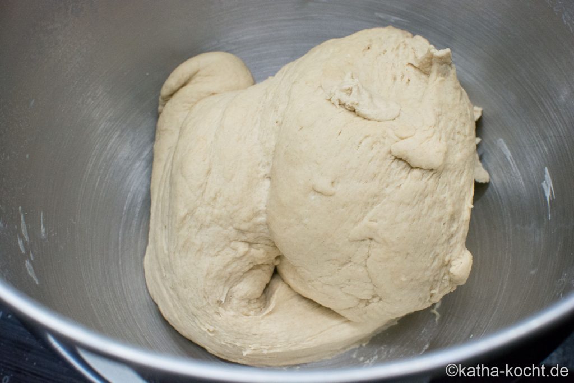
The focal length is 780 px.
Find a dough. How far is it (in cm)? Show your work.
Position in the image: (310, 197)
Edge pixels: (161, 309), (459, 84)
Span in the image = √((459 − 161)² + (309 − 84)²) = 373 px
Real span ≈ 17.0 cm
Distance from the camera = focal length × real span ÷ span in the image = 780 × 17.0 ÷ 373 = 35.5 cm
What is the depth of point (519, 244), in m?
0.381
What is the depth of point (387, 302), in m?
0.353
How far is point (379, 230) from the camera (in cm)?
33.3
